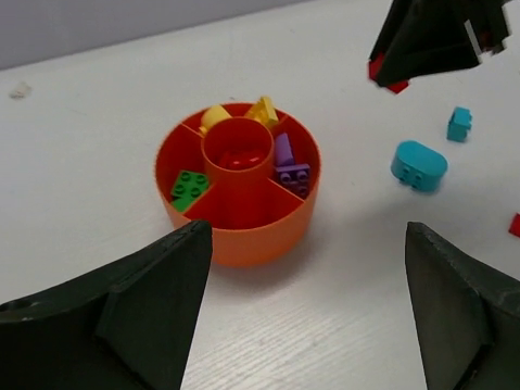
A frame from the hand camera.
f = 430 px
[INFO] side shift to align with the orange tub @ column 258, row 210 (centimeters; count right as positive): -5.6
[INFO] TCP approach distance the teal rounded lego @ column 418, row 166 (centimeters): 24.1
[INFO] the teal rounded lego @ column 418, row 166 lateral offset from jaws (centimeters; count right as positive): 11.4
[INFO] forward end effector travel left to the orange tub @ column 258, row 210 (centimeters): 15.5
